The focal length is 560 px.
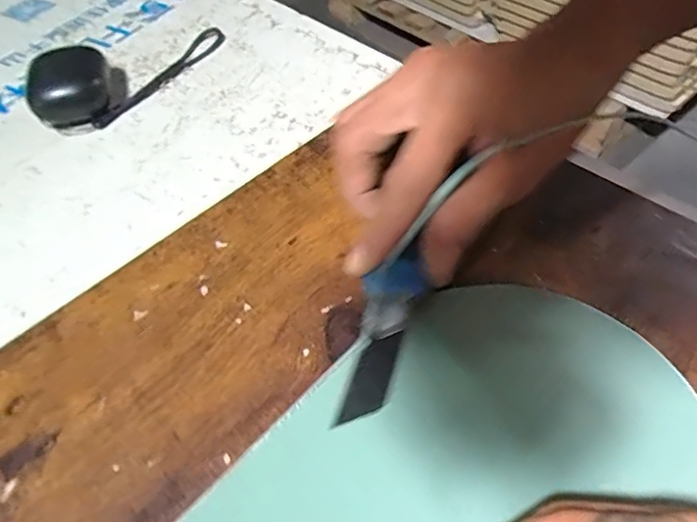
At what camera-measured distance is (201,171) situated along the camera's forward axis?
0.328 meters

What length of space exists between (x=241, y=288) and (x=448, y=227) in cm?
10.3

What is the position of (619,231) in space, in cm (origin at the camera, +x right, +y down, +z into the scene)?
(13.6, -1.5, 27.7)

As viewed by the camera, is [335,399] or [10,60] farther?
[10,60]

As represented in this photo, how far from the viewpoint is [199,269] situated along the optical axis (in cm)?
28.2

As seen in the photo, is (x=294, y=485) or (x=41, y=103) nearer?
(x=294, y=485)

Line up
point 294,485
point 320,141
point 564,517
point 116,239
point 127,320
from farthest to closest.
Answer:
point 320,141
point 116,239
point 127,320
point 294,485
point 564,517

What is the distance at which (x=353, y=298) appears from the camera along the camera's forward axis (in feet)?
0.867

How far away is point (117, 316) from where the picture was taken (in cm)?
26.8

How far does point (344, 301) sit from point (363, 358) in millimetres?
42

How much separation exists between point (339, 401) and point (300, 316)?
0.054m

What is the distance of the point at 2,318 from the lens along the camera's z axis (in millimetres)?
276

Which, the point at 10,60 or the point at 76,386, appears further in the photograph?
the point at 10,60

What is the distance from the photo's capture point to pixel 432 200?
0.241 meters

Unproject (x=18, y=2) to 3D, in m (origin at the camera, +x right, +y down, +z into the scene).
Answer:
(-0.285, -0.224, 0.493)

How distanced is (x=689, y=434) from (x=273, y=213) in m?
0.212

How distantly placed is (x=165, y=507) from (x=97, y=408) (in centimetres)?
5.4

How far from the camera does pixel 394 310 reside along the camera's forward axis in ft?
0.769

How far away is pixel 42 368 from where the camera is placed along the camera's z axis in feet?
0.831

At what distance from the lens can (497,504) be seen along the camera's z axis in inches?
7.58

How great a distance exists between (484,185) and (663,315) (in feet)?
0.324

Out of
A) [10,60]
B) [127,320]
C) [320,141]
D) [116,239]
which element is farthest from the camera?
[10,60]

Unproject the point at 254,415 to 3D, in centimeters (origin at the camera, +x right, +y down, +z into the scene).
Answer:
(-3.8, 6.3, 23.3)
